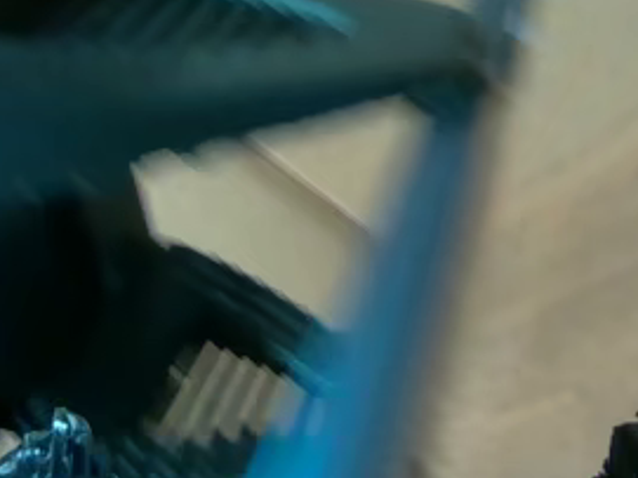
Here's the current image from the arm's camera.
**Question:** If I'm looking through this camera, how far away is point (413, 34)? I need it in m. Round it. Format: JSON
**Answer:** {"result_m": 0.09}

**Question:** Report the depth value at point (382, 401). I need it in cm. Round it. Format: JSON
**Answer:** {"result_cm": 7}

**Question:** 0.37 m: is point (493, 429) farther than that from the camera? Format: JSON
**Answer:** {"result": true}

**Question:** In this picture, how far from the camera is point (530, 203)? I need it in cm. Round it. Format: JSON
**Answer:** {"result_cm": 71}

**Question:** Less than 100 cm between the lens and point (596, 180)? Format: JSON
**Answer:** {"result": true}

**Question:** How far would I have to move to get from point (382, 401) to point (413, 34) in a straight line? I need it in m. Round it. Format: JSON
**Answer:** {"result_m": 0.04}

